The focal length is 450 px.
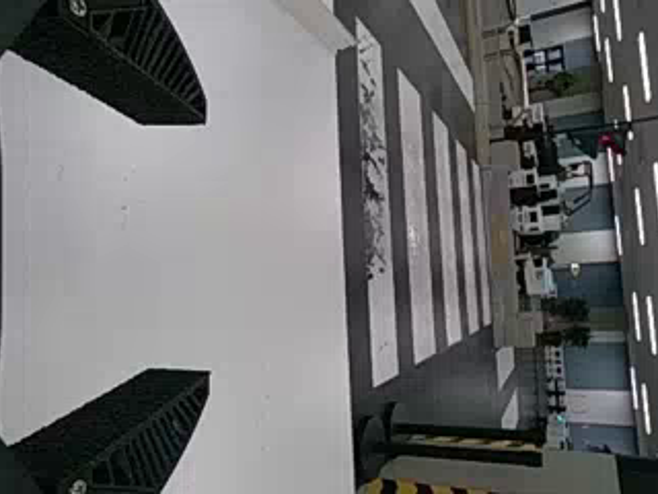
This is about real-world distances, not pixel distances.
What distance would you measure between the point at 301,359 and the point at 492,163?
6.514 meters

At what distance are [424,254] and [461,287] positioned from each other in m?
1.282

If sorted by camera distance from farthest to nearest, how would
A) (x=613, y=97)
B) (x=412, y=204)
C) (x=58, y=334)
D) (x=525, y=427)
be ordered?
(x=613, y=97), (x=525, y=427), (x=412, y=204), (x=58, y=334)

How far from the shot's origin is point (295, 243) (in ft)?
1.961

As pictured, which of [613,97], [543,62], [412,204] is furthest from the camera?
[543,62]

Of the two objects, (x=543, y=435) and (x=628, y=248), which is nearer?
(x=543, y=435)

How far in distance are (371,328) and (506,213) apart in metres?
5.566

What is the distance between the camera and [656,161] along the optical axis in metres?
7.149

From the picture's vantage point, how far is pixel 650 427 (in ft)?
31.628

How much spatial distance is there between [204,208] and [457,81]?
5548 millimetres

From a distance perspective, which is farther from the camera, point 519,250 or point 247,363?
point 519,250

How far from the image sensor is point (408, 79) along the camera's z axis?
3.591m

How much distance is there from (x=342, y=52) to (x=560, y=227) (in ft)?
26.542

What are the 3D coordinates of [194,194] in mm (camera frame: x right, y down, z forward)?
(-130, -52, 453)

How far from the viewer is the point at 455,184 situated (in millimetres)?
4806

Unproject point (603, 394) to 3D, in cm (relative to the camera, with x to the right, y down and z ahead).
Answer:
(822.3, 442.5, 1256.4)

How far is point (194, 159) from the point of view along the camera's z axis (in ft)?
1.500

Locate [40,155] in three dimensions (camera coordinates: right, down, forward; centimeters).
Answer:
(-20.1, -6.4, 33.3)

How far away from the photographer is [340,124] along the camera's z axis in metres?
2.457

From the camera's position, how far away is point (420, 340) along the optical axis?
3.334 meters

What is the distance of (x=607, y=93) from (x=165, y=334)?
46.522ft

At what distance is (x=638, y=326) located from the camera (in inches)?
413.63

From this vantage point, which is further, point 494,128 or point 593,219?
point 593,219
